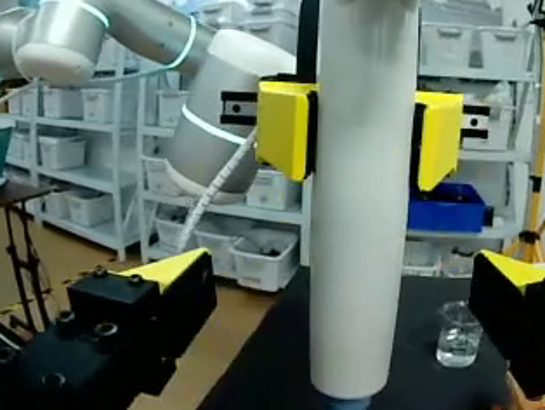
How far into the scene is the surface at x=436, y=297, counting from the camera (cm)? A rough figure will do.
About 65 cm.
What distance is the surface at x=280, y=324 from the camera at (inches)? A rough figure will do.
About 23 in.
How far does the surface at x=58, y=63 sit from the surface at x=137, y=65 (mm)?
About 2189 mm.
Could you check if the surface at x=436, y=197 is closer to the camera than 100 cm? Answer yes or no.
No.
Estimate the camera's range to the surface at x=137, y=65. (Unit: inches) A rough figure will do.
About 92 in.
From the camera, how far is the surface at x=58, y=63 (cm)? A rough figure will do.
About 41 cm.
